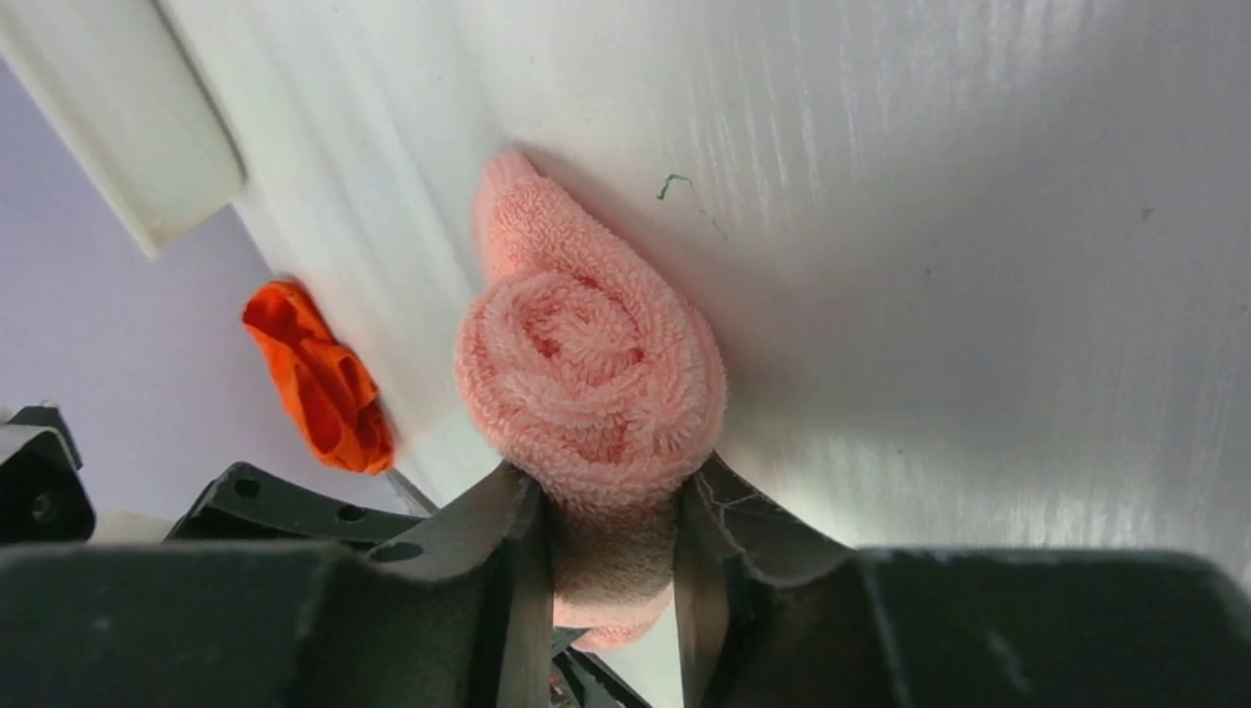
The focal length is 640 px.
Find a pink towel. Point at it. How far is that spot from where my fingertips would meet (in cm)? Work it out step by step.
Where the fingertips would meet: pixel (615, 428), depth ≈ 15.0 cm
Pink towel: pixel (587, 360), depth ≈ 12.4 cm
Ahead = object depth − fingertip depth = 12.4 − 15.0 = -2.6 cm
Right of the fingertips ≈ -0.5 cm
Down from the fingertips ≈ -1.6 cm
Distance = √(ahead² + right² + down²) = √((-2.6)² + (-0.5)² + (-1.6)²) = 3.1 cm
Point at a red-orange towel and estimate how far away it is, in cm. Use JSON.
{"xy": [323, 382], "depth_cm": 52.6}
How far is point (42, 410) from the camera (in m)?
0.18
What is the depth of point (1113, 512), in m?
0.09
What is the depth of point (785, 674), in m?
0.05
